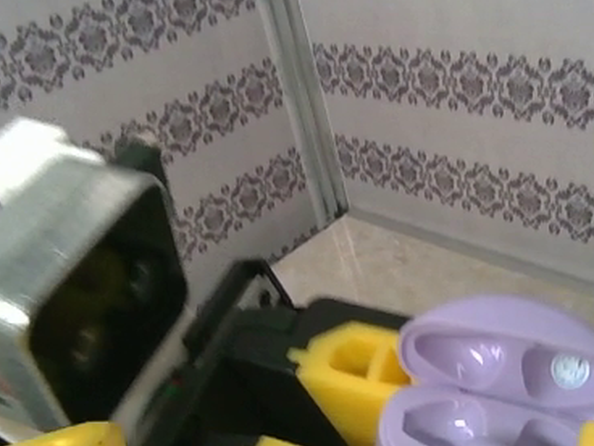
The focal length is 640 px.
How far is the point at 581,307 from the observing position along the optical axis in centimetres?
62.9

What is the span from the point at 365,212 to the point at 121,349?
81.9 centimetres

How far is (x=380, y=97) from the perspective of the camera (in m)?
0.798

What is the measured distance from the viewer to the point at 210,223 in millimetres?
859

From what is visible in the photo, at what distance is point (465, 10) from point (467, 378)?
0.577 meters

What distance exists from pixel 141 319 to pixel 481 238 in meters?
0.700

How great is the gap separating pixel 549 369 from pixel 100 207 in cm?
9.1

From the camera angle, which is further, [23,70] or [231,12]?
[231,12]

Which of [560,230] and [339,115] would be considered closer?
[560,230]

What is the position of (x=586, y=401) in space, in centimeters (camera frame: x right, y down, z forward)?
(5.7, 3.5, 12.2)

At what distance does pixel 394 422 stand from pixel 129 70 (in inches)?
26.78

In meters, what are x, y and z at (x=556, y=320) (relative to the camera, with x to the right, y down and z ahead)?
(0.051, 0.019, 0.122)

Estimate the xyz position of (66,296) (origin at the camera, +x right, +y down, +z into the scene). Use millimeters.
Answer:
(-38, 12, 108)

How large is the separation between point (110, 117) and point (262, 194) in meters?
0.245

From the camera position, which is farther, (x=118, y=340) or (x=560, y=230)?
(x=560, y=230)

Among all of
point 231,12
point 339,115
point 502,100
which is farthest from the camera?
point 339,115

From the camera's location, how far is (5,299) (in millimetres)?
102

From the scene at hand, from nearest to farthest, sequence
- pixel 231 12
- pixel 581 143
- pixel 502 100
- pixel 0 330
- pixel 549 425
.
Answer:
pixel 0 330 < pixel 549 425 < pixel 581 143 < pixel 502 100 < pixel 231 12

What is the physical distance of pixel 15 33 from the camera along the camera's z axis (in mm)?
655

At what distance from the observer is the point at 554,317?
12.3cm

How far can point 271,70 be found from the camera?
0.860m

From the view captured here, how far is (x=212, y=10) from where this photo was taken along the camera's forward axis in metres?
0.784

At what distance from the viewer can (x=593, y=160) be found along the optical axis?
0.603 metres
